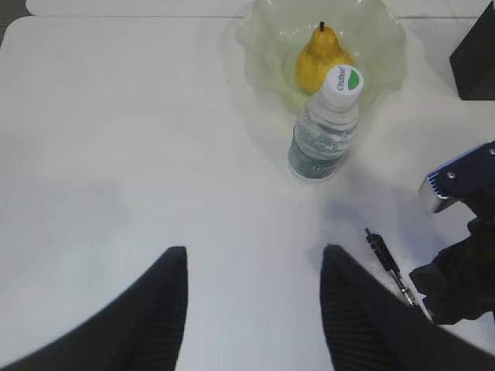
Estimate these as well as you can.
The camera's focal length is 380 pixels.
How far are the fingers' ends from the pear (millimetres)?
The gap is 390 millimeters.
